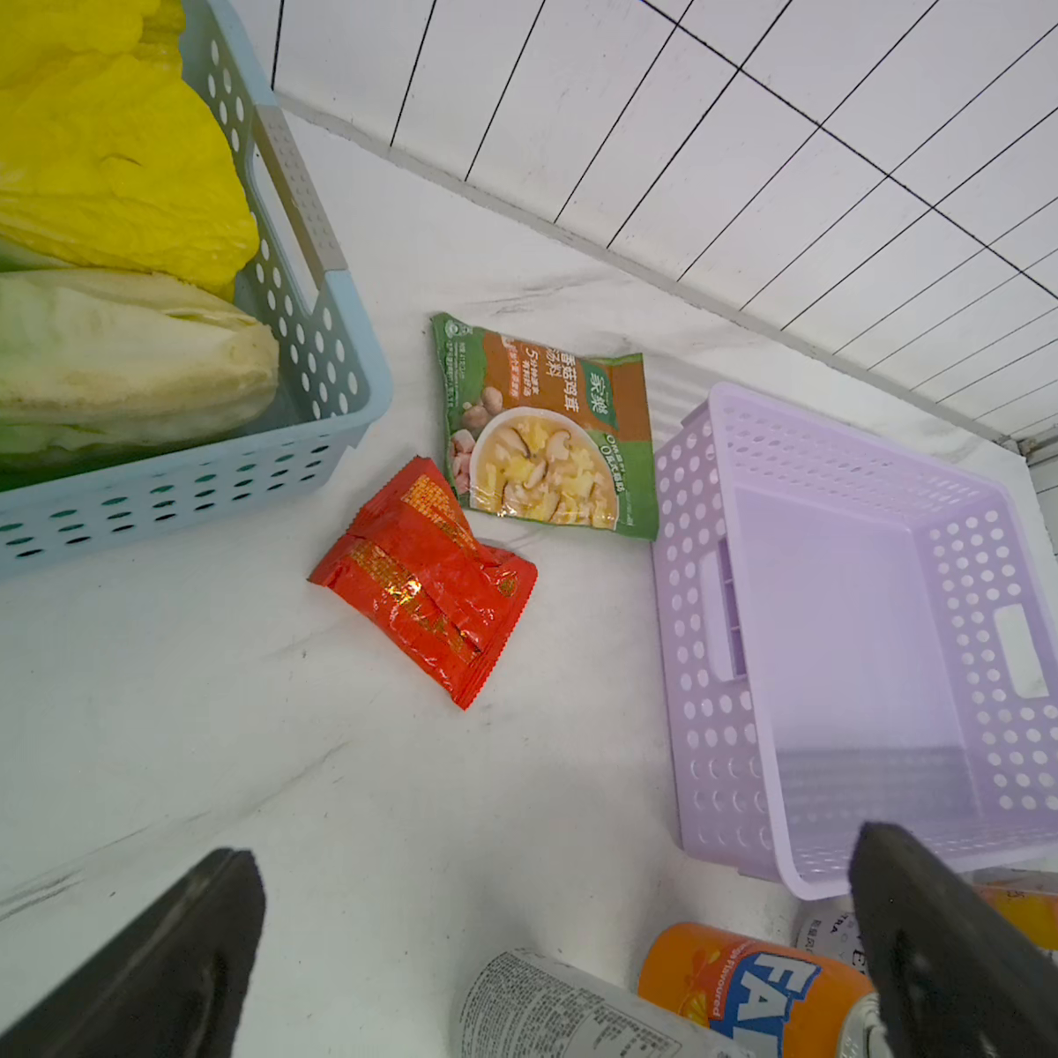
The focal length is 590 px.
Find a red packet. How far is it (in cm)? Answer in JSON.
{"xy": [443, 589], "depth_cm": 29.4}
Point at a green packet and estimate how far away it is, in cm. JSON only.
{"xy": [548, 416], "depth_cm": 37.0}
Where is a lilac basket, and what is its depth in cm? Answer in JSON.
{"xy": [866, 689], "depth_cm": 45.6}
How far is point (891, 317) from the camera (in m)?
0.567
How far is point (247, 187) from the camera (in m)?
0.274
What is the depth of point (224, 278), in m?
0.246
